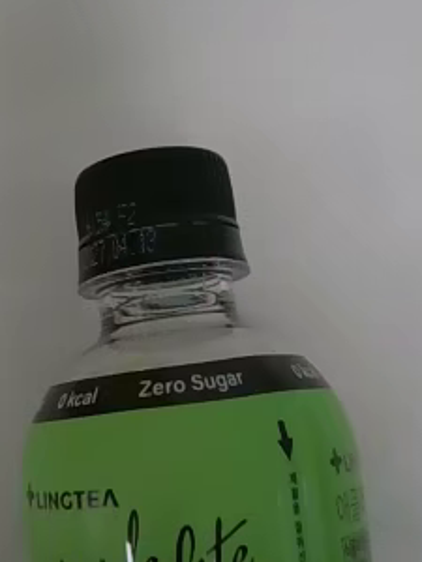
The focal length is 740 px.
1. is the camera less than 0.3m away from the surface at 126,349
yep
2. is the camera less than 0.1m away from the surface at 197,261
nope
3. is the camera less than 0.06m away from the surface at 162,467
nope
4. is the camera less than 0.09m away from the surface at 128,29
nope
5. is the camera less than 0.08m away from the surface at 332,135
nope
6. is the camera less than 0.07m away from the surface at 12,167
nope
